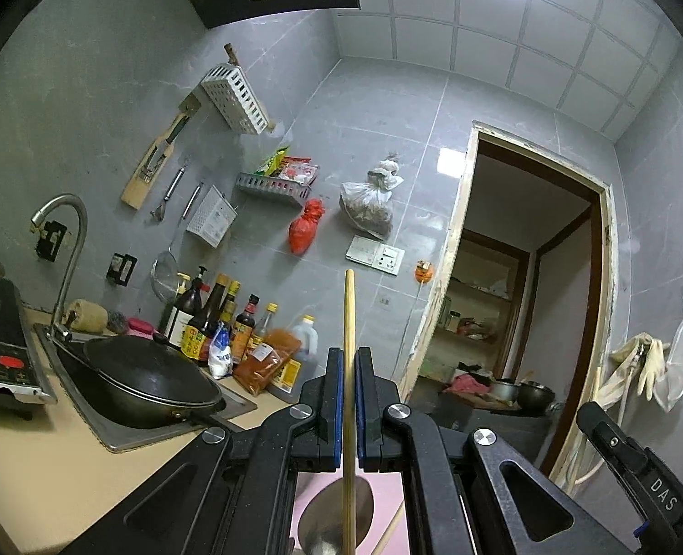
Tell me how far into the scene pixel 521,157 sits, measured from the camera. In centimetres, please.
96.8 centimetres, roughly.

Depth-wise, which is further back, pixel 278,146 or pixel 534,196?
Pixel 534,196 is further away.

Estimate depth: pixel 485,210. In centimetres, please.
About 196.0 centimetres from the camera.

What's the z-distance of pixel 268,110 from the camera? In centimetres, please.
Estimated at 91.7 centimetres.

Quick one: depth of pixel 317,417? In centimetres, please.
7.9 centimetres, roughly.

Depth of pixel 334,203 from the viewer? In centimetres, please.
Depth: 95.5 centimetres.

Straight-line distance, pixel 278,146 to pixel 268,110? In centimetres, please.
They're about 17.8 centimetres apart.

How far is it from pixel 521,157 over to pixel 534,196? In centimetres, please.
Around 74.6 centimetres, point to point.

